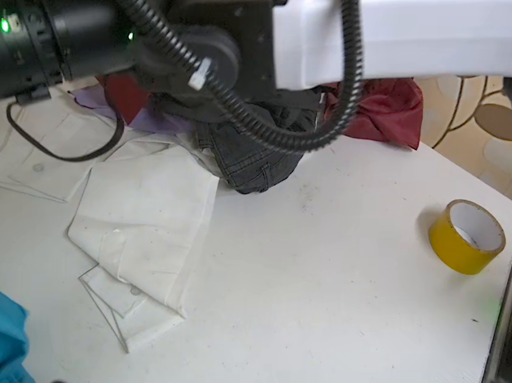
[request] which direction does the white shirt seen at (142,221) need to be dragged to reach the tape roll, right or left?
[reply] Right.
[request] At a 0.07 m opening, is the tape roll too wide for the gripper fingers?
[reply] Yes.
